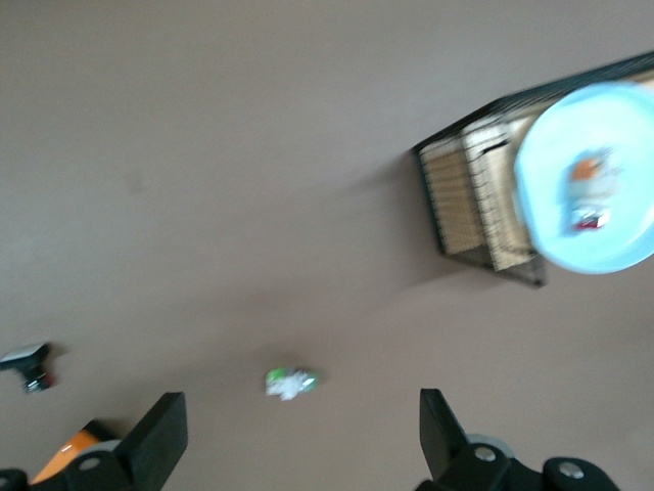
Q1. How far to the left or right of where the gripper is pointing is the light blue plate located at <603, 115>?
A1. right: 28.5 cm

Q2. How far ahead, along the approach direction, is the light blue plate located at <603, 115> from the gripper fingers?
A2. ~24.7 cm

